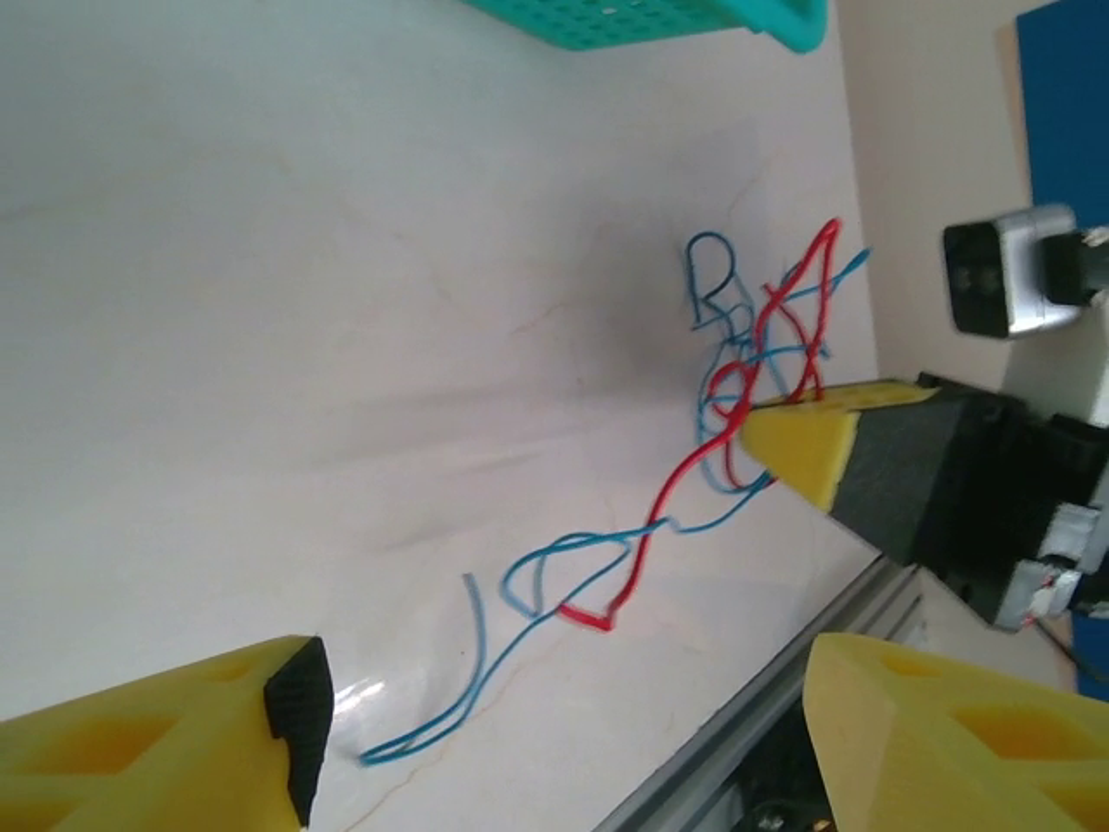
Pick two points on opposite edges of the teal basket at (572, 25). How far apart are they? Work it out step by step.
Actual size ≈ 12.5 cm
Edge pixels: (513, 26), (825, 26)
Size in pixels = 825 - 513 = 312 px
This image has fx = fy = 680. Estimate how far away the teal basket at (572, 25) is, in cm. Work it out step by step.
Depth = focal length · actual size / size in pixels = 680 · 12.5 / 312 = 27.2 cm
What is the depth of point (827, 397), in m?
0.247
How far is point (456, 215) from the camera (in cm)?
25.9
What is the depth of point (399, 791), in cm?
22.3
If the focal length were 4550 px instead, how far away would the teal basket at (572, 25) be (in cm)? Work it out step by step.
Depth = focal length · actual size / size in pixels = 4550 · 12.5 / 312 = 182.3 cm
